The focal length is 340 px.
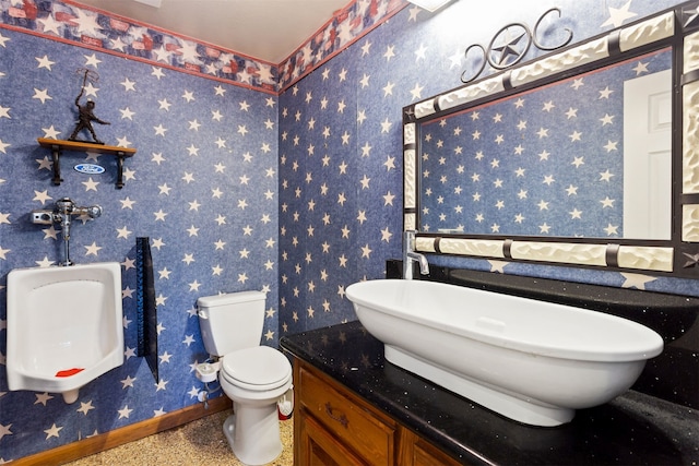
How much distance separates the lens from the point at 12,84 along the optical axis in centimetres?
164

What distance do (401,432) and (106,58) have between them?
2.28 meters

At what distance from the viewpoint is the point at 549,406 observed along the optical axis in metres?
0.67

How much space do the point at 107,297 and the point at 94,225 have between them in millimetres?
394

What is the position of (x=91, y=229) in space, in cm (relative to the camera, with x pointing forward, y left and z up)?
(182, 139, 2)

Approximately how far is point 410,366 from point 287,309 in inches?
61.1

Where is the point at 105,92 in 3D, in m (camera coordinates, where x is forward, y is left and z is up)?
(1.84, 1.33, 0.77)

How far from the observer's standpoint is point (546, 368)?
60 cm

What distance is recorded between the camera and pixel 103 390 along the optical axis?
187cm

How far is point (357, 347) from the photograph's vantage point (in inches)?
43.8

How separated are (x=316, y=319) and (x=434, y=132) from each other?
1295 millimetres

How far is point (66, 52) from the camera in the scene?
1745 mm

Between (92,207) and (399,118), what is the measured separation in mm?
1619

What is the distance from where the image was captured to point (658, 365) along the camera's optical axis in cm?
78

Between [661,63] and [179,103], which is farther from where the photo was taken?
[179,103]

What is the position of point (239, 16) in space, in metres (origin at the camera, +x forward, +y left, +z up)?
(1.85, 0.60, 1.18)

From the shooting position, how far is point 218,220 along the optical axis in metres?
2.22

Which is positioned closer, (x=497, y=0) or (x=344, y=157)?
(x=497, y=0)

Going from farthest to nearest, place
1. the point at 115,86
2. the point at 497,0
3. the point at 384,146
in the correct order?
1. the point at 115,86
2. the point at 384,146
3. the point at 497,0

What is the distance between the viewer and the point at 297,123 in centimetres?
223

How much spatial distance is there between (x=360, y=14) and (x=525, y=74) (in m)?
1.02

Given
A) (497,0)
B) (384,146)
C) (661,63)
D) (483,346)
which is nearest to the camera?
(483,346)

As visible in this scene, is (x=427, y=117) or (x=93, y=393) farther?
(x=93, y=393)
